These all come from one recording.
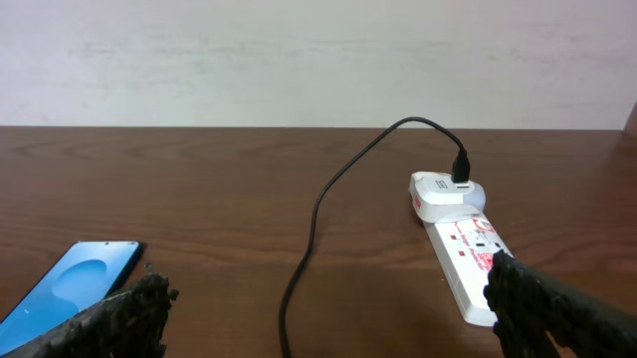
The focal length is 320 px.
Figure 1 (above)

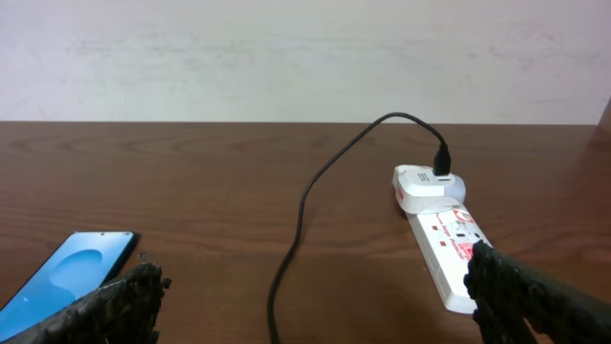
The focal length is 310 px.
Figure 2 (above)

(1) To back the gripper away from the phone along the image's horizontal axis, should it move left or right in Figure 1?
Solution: right
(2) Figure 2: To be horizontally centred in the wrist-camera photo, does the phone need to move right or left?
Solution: right
